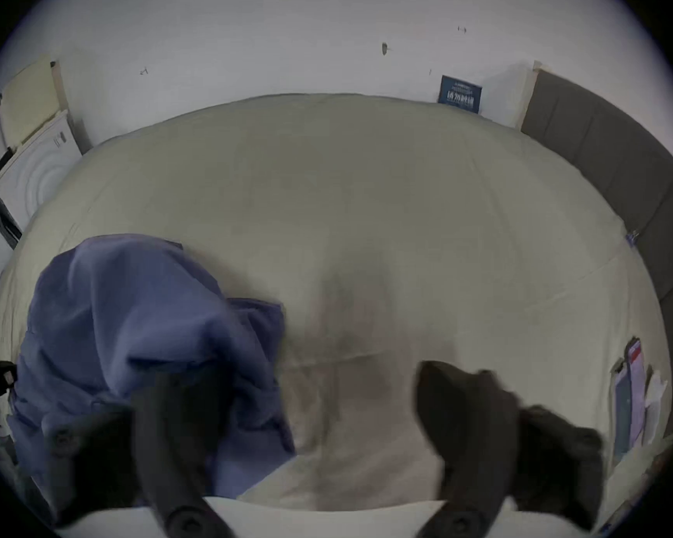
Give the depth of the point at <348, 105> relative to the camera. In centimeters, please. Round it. ~36 cm
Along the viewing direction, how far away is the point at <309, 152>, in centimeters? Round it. ~24 cm
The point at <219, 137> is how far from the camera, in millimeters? ~283 mm
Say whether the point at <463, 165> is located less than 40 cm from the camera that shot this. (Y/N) Y
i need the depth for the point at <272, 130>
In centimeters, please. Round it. ~28 cm
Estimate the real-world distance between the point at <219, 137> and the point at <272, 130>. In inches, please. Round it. ~4 in
